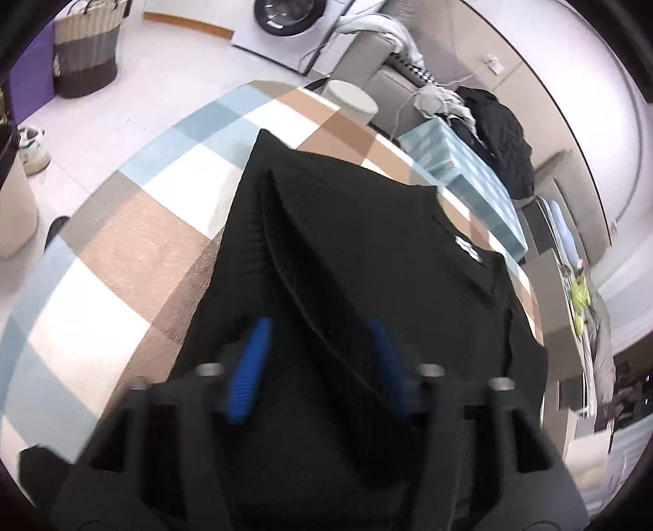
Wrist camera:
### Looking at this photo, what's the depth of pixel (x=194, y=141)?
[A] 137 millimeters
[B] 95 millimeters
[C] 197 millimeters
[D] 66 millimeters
[C]

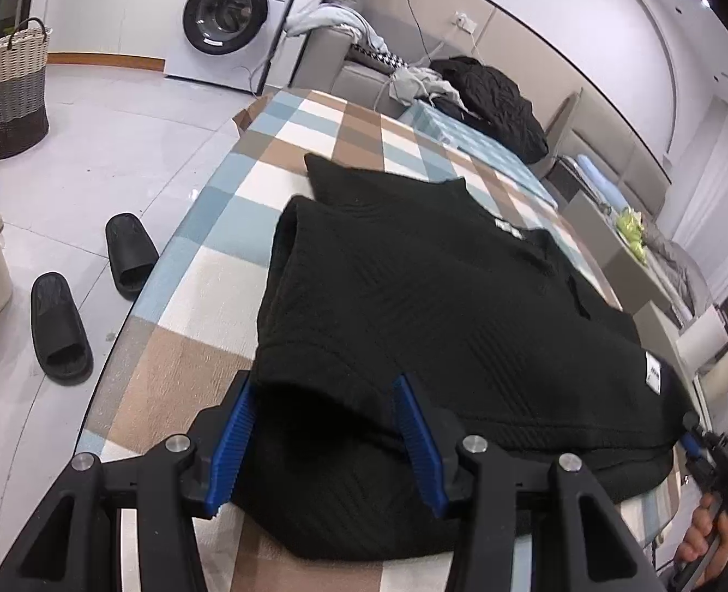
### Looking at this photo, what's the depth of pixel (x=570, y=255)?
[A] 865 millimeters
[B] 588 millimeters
[B]

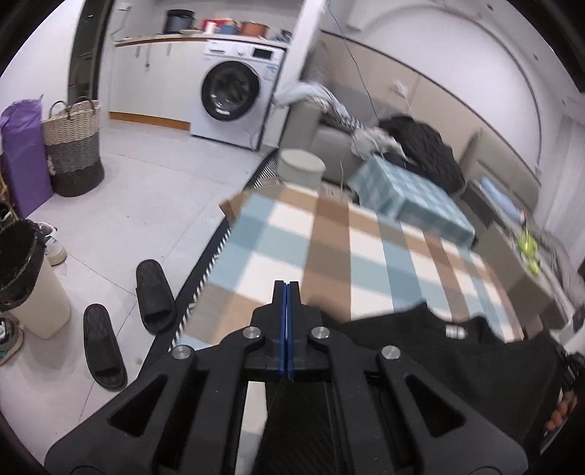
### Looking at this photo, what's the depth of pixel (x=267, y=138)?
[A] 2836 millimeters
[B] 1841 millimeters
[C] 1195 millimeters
[B]

